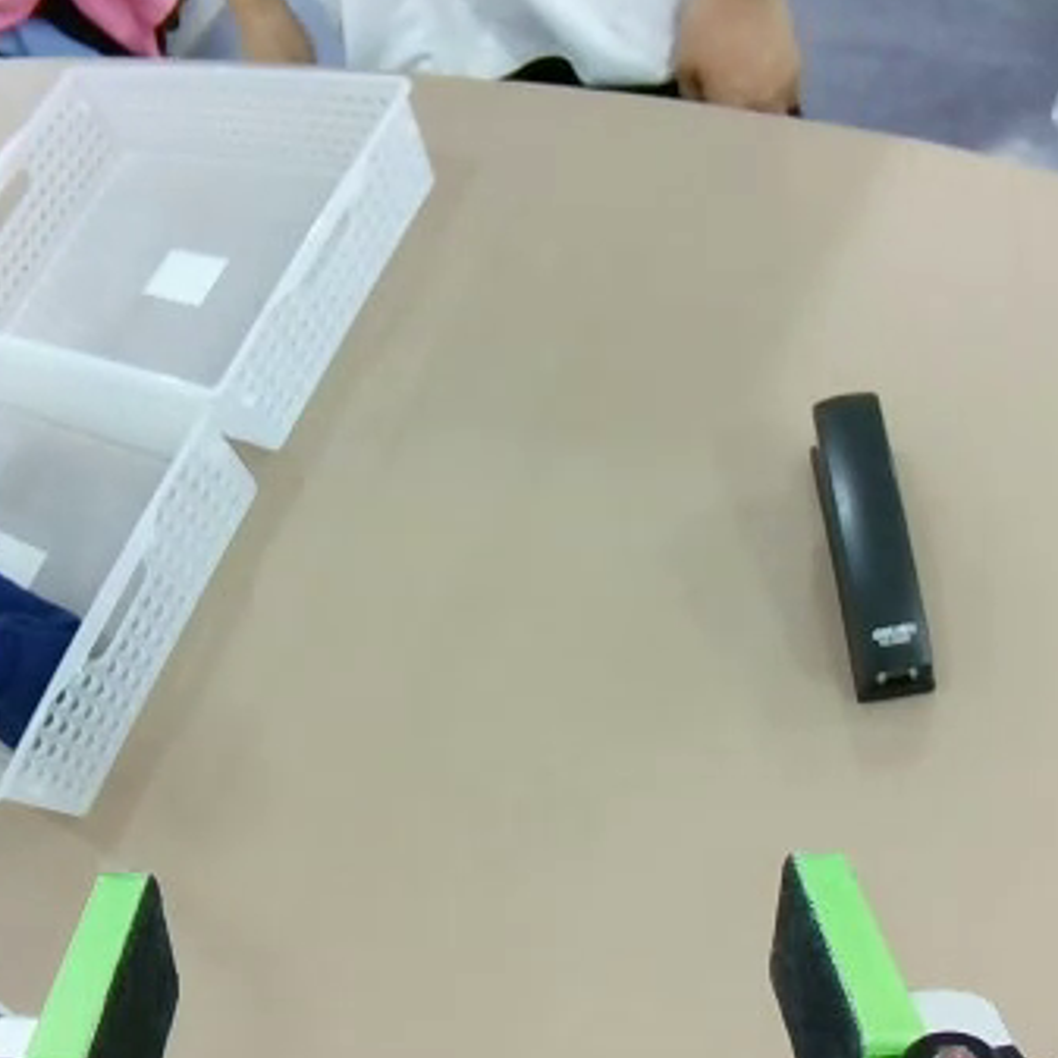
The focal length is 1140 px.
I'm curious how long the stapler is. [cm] 11.9 centimetres.
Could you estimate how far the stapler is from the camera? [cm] 41.9 centimetres.
